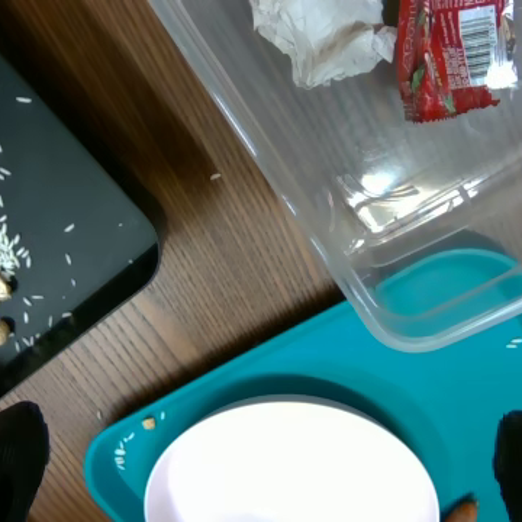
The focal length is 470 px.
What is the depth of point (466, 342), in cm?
27.4
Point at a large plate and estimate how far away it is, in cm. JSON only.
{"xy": [293, 464], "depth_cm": 30.3}
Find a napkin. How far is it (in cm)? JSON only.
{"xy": [313, 35], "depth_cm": 20.1}
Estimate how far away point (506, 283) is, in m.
0.26
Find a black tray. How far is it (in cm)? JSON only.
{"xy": [83, 248], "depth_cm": 26.5}
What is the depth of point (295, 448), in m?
0.30
